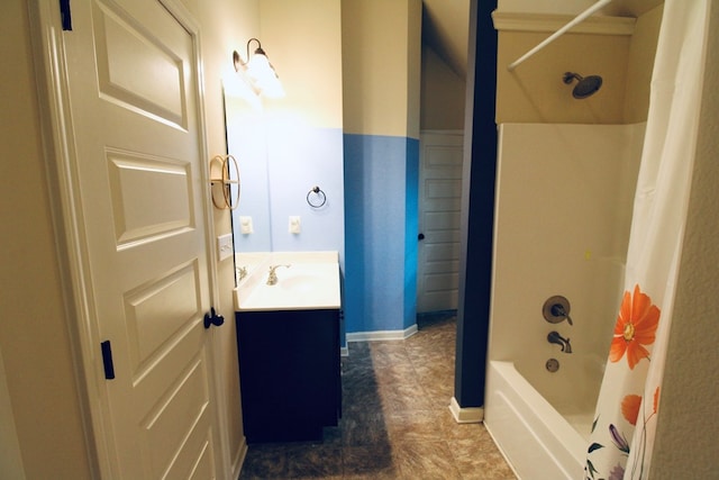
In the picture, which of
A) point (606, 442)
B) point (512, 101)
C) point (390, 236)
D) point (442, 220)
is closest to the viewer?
point (606, 442)

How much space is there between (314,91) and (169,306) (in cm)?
203

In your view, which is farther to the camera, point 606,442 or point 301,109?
point 301,109

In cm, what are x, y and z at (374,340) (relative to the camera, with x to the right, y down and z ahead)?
(15, 98, 307)

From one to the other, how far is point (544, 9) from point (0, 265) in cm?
231

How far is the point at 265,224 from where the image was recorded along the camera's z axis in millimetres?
2332

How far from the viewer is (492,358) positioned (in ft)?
6.07

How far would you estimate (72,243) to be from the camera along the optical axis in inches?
23.6

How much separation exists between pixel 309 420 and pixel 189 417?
2.68ft

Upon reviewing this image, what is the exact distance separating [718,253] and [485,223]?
135cm

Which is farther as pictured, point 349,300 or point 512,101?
point 349,300

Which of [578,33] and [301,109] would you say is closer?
[578,33]

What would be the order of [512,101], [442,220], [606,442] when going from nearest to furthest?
[606,442], [512,101], [442,220]

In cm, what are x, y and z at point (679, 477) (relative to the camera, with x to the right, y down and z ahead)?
(51, 38, 50)

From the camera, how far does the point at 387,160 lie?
2842 millimetres

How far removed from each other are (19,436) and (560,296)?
2.19 meters

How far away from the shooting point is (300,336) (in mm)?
1683

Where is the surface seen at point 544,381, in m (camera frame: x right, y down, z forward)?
(1.11, 0.85, 1.88)

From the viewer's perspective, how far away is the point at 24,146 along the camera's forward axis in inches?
21.3

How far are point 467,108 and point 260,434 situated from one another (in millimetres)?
2188

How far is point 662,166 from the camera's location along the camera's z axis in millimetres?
785

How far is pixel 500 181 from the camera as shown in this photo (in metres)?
1.72

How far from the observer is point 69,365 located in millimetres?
609
